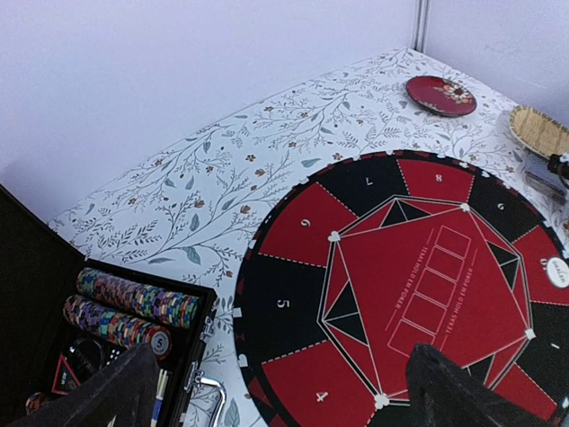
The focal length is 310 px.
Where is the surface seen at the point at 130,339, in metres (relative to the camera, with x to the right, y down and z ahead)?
(-0.166, 0.137, 0.285)

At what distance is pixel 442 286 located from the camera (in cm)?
33.0

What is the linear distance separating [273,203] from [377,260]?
0.541 ft

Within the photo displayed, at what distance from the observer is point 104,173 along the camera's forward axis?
0.491 meters

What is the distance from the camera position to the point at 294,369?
294 millimetres

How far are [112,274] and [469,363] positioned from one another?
442 millimetres

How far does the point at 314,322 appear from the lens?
0.324 metres

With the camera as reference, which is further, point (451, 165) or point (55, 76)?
point (451, 165)

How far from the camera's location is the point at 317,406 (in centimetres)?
26.7

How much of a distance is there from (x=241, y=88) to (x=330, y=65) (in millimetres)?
234

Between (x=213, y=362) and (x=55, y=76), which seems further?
(x=55, y=76)

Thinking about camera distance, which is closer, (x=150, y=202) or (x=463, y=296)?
(x=463, y=296)

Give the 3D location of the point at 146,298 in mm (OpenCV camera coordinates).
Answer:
(-155, 97, 312)

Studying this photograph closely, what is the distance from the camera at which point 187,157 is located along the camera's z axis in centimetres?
51.7

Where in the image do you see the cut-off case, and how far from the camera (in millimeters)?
[22,277], 282 millimeters

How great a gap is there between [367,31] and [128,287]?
735mm

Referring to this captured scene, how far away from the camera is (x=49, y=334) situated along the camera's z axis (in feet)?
0.954

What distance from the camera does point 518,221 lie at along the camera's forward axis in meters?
0.368
